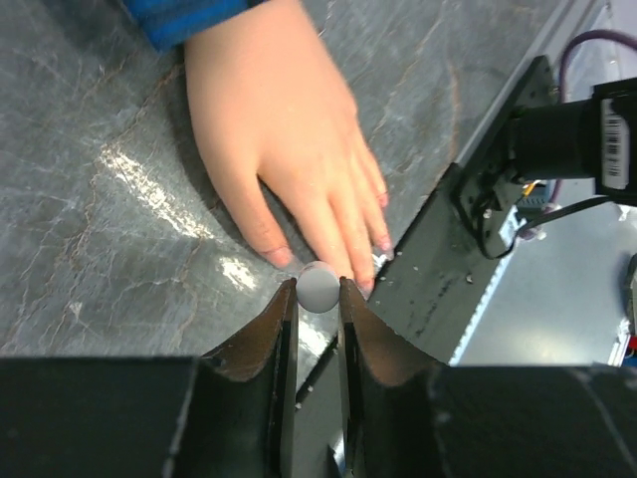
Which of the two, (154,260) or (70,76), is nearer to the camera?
(70,76)

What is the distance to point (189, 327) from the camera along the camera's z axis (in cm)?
18.4

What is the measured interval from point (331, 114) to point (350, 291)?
0.09 m

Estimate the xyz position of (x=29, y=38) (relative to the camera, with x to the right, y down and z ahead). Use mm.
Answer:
(-105, -72, 138)

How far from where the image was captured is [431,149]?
0.29m

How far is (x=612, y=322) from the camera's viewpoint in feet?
2.02

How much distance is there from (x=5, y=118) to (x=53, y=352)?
0.289 feet

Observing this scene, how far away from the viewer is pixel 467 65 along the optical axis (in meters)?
0.31

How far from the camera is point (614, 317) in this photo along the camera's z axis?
61.8 centimetres

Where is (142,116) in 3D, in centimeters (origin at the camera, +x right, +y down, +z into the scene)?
(-7.7, -5.3, 16.4)

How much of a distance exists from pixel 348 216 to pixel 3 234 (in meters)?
0.14

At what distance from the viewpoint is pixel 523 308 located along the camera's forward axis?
0.41 m

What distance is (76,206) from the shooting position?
0.15 meters

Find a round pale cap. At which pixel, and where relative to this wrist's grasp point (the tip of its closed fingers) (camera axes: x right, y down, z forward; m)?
(318, 287), offset (0.000, -0.002, -0.011)

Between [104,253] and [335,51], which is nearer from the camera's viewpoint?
[104,253]

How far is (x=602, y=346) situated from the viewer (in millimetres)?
592

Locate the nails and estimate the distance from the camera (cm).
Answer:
(382, 246), 25.1 cm

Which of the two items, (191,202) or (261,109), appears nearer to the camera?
(261,109)

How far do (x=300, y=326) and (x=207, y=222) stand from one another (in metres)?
0.08
